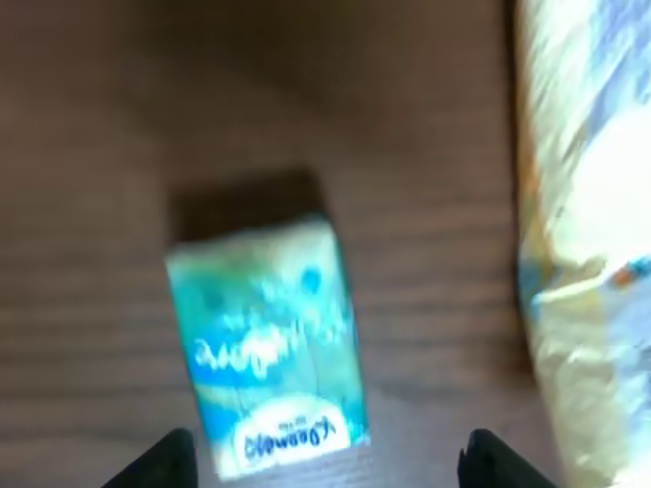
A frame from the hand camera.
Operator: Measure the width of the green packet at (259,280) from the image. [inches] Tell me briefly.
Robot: Measured across, the green packet at (259,280) comes to 1.9 inches.
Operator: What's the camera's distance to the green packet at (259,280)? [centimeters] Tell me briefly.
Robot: From the lens, the green packet at (259,280) is about 14.4 centimeters away.
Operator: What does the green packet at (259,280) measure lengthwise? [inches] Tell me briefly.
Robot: Lengthwise, the green packet at (259,280) comes in at around 2.7 inches.
